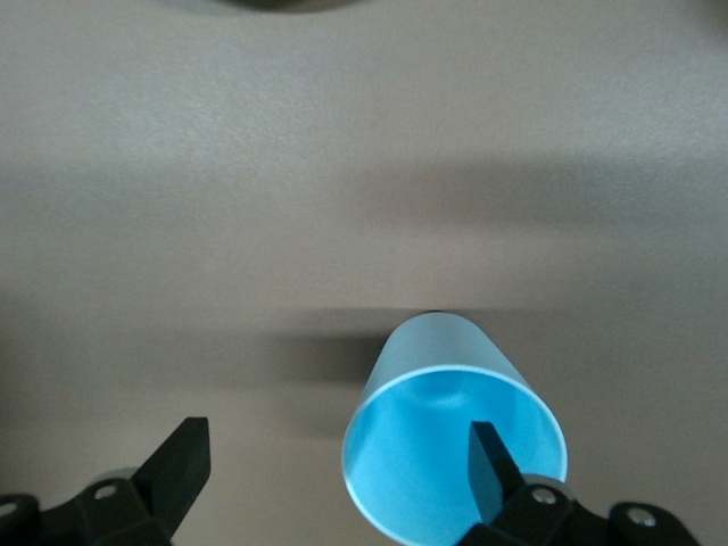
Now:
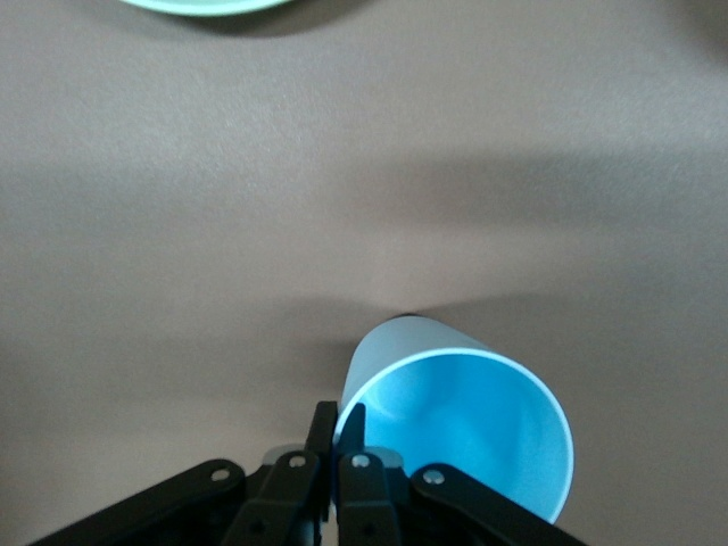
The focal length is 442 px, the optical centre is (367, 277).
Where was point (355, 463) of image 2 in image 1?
on the gripper
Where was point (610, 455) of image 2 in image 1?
[621, 424]
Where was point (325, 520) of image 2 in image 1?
on the gripper
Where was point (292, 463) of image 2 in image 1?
on the gripper
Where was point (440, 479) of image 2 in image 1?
on the gripper
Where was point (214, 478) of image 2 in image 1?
on the gripper
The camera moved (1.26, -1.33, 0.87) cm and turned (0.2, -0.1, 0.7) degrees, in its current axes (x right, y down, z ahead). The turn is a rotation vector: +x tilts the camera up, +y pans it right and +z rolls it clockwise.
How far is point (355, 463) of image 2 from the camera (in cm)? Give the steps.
Match in image 1: it moves with the camera, so can't triangulate
Depth by eye ≈ 11.8 cm
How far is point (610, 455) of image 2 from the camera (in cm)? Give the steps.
Match in image 1: (621, 424)
Lens distortion: small
With the camera's turn undone = (621, 424) rotated by (-0.2, 0.1, -0.7) degrees = (624, 423)
Parallax in y = 423 - 455 = -32 px
Pixels from centre = 423 - 277 = 146 px
Depth = (focal length * move down - pixels from centre * move ahead) / parallax = (442 * (-1.33) - 146 * 0.87) / (-32) = (-587.86 - 127.02) / (-32) = -714.88 / (-32) = 22.3 cm
